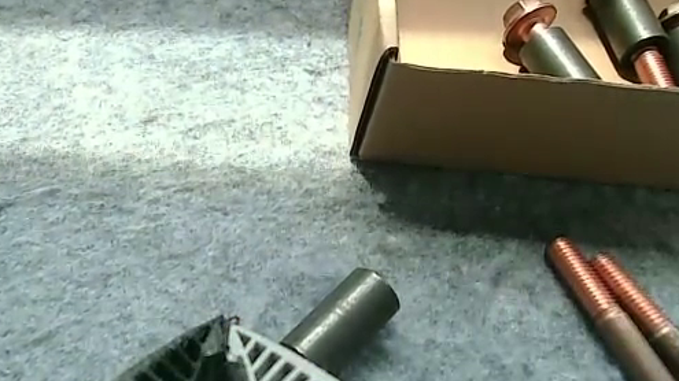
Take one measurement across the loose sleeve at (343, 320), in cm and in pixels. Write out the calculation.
Actual span ≈ 1.7 cm
Edges: (323, 300), (365, 342)
Apparent span = √((365 - 323)² + (342 - 300)²) = 59 px
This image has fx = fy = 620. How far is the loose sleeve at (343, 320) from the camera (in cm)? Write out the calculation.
Depth = focal length · actual span / apparent span = 620 · 1.7 / 59 = 17.9 cm
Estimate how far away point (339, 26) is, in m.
0.254
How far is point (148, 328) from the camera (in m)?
0.185
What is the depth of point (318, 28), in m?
0.253
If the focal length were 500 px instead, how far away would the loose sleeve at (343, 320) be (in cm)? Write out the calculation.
Depth = focal length · actual span / apparent span = 500 · 1.7 / 59 = 14.4 cm
